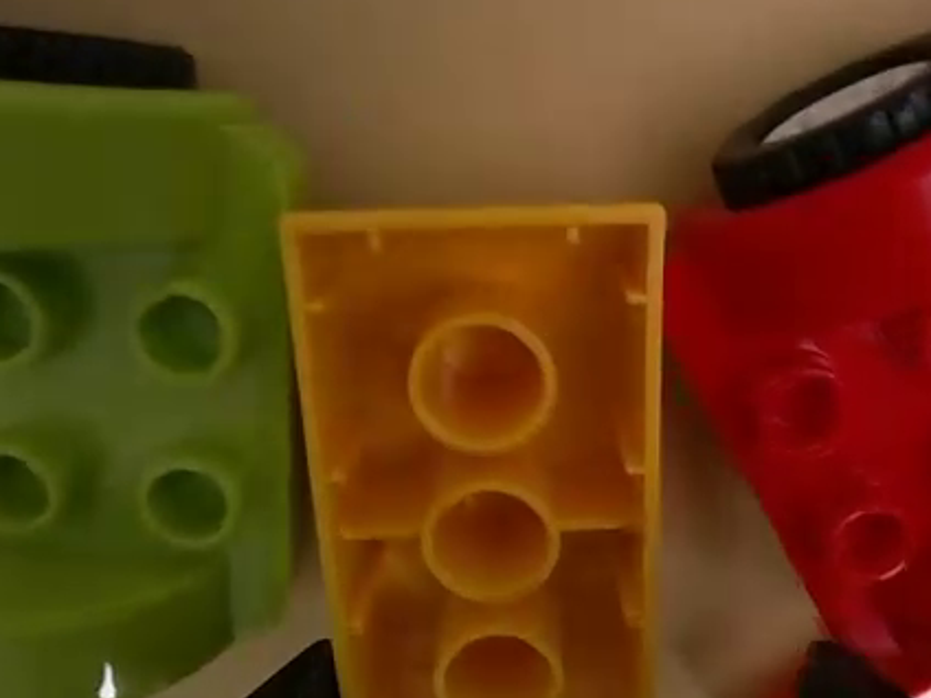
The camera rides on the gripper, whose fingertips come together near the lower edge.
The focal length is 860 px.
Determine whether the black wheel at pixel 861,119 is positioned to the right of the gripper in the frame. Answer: Yes
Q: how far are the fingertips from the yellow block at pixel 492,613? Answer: 1.5 cm
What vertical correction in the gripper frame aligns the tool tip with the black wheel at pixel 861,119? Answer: 6.0 cm up
